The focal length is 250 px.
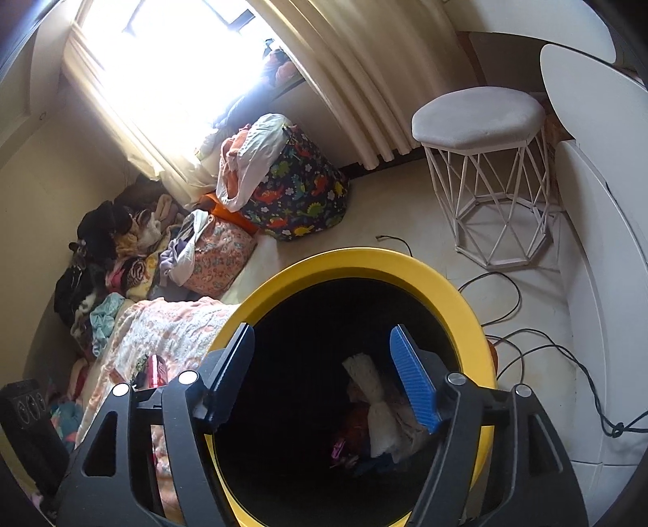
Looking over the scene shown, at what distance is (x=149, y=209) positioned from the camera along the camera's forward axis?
1506 millimetres

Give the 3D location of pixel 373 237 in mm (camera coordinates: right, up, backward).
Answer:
(216, 119, -1033)

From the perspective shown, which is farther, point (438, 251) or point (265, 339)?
point (438, 251)

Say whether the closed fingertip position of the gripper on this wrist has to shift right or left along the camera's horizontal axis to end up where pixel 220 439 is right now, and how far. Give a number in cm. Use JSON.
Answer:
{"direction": "left", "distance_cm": 10.3}

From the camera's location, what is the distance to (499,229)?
0.685 meters

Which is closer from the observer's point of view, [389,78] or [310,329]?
[310,329]

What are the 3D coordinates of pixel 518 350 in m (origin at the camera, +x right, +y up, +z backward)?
(0.514, -0.221, -0.475)

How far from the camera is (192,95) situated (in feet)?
4.375

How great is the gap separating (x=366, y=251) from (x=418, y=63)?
0.989m

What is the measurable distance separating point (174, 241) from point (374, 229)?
124.0 centimetres

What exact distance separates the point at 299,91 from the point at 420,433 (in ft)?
4.398

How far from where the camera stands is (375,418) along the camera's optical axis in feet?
0.819

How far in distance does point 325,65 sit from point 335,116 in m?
0.252

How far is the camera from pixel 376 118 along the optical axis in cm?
94.5

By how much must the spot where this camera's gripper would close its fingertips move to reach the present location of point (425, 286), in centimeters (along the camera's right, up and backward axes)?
(6.9, 2.2, -3.0)

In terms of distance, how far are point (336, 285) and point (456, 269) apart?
646 mm

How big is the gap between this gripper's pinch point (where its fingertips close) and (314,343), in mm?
171

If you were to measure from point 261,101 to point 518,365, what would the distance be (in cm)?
153.5

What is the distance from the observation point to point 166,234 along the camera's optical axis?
1.596m

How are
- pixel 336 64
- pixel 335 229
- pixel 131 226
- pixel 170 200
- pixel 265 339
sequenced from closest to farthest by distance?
pixel 265 339, pixel 336 64, pixel 335 229, pixel 131 226, pixel 170 200

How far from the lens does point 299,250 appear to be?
1.275 meters

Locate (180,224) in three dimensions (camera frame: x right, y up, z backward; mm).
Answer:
(-1094, 321, -1683)

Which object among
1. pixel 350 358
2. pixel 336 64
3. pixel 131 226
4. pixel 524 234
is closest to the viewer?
pixel 350 358

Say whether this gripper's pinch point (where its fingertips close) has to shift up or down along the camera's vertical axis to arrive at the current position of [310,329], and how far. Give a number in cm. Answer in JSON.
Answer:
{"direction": "down", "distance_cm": 3.6}

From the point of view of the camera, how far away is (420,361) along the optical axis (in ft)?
0.266

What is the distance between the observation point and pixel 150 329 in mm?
445
